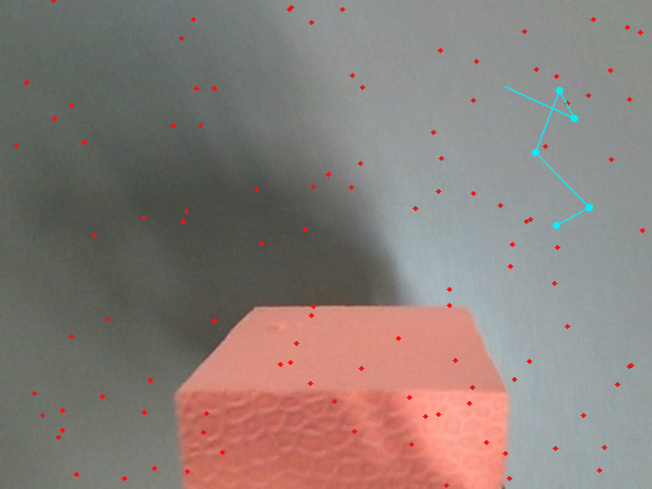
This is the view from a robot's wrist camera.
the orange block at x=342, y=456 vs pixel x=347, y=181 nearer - the orange block at x=342, y=456
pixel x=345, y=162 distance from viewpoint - 23.3 centimeters
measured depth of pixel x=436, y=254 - 23.4 centimeters
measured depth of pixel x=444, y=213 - 23.3 centimeters
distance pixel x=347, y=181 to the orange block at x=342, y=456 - 14.2 centimeters
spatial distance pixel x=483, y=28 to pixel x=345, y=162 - 7.5 centimeters
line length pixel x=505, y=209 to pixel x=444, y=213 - 2.4 centimeters
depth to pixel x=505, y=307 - 23.4 centimeters
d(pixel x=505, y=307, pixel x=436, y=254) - 3.5 centimeters
